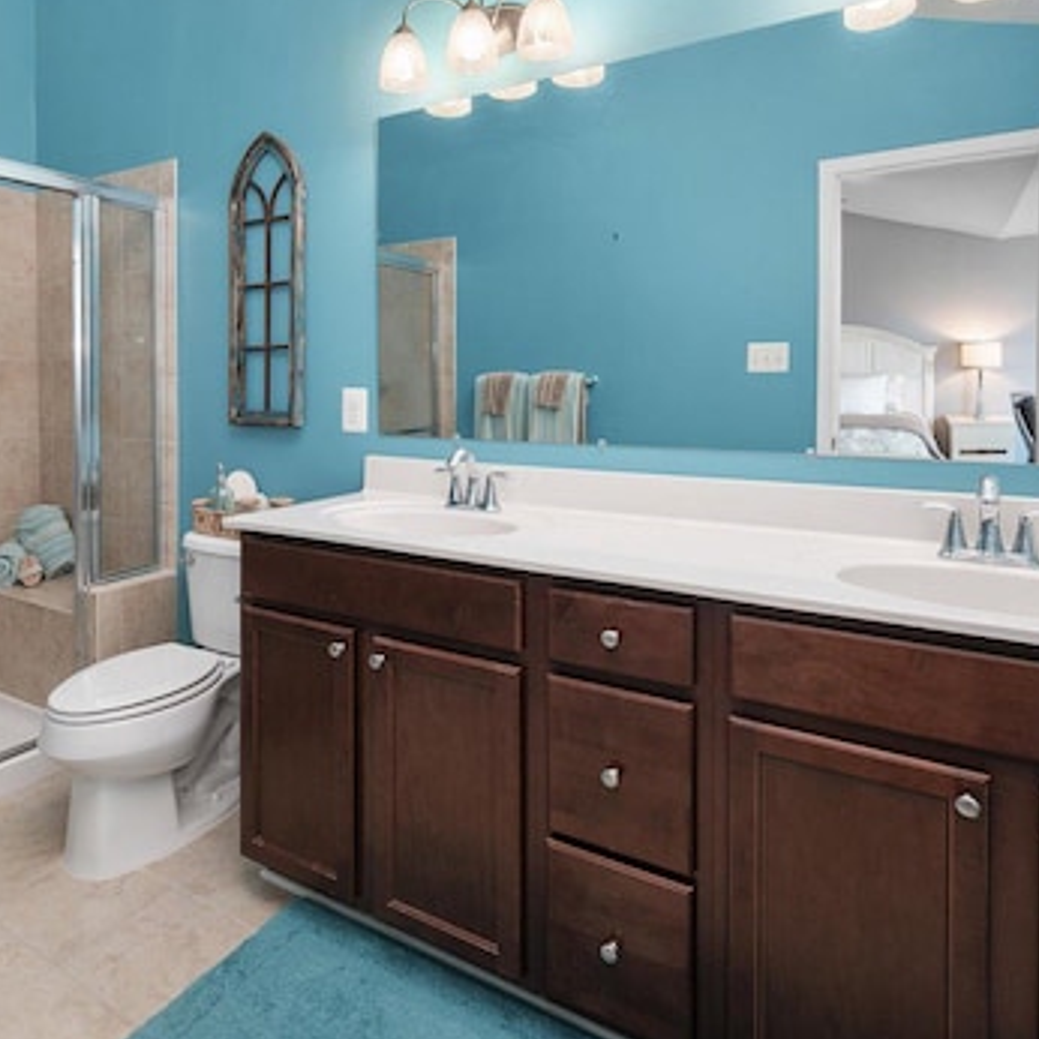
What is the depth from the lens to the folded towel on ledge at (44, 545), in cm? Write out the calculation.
Opposite edges: (45, 503), (45, 577)
True size across the line of sight ≈ 28.2 cm
Size in pixels = 577 − 503 = 74 px
Focal length ≈ 780 px
Depth = focal length × true size / size in pixels = 780 × 28.2 / 74 = 297.2 cm
